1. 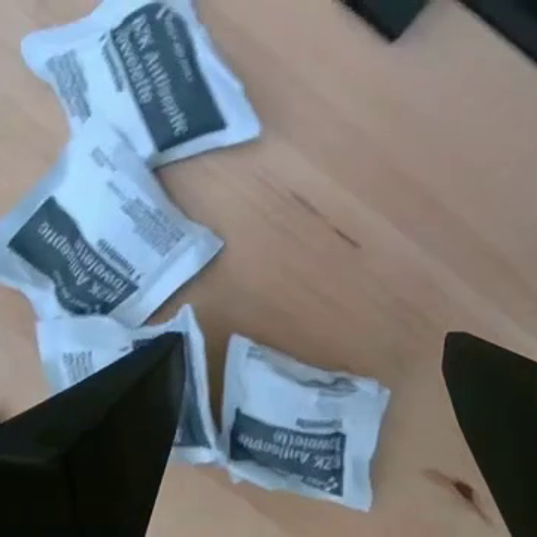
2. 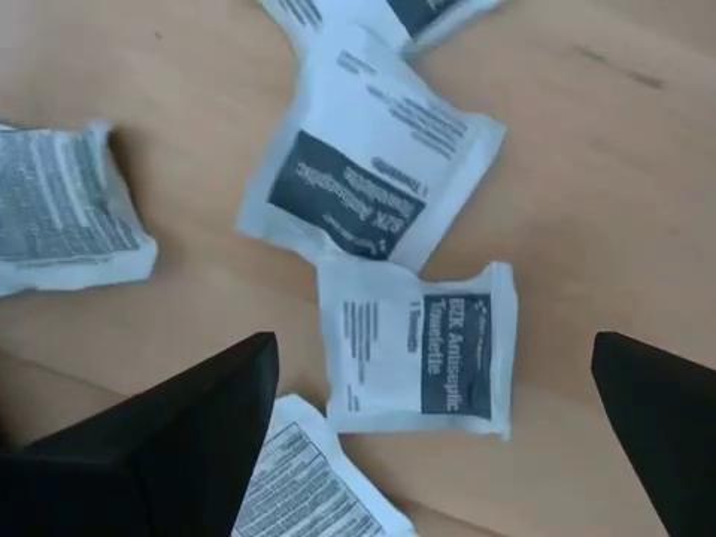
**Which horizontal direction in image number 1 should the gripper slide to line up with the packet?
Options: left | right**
left

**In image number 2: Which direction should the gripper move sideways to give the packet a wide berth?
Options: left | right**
right

